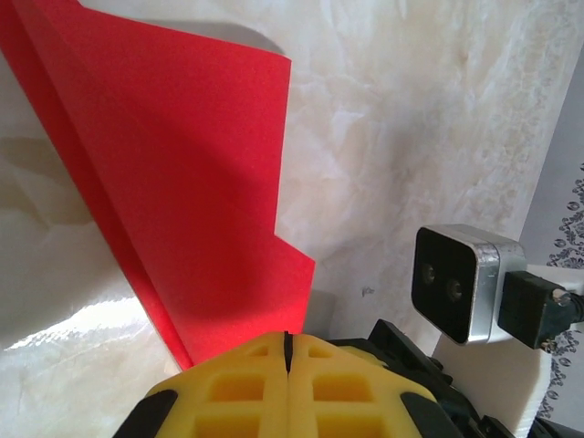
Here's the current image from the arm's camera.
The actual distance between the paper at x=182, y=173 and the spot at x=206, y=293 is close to 4 centimeters.
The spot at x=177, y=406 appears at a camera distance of 6 centimeters.
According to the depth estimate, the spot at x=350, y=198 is 17 centimeters from the camera.
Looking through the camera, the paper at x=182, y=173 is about 10 centimeters away.
